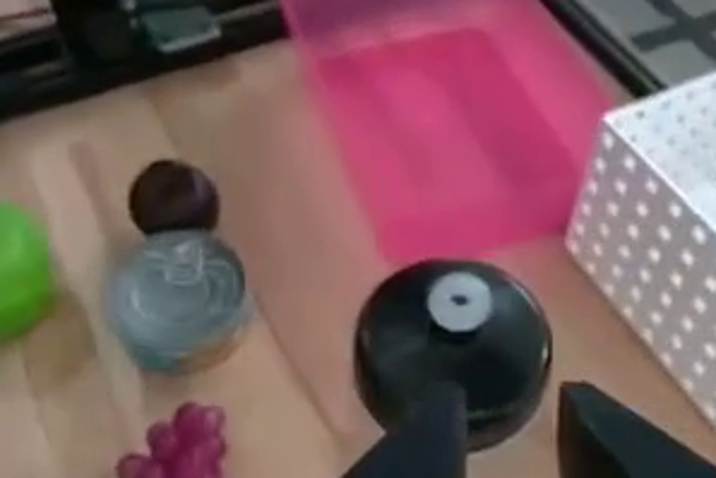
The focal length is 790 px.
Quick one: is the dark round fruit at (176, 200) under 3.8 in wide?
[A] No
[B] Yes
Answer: [B] Yes
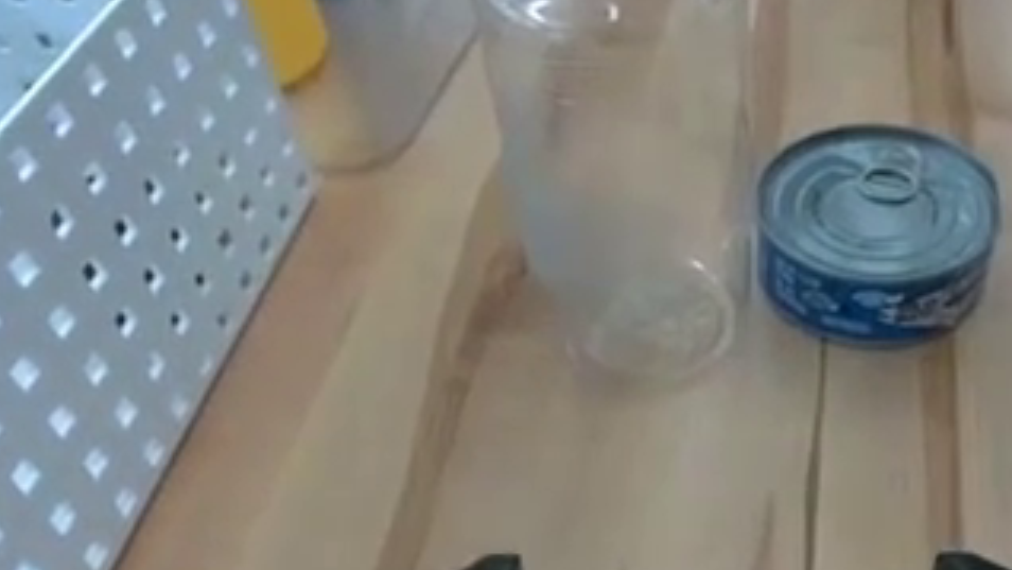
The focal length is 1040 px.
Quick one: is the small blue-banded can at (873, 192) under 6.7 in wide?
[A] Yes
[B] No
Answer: [A] Yes
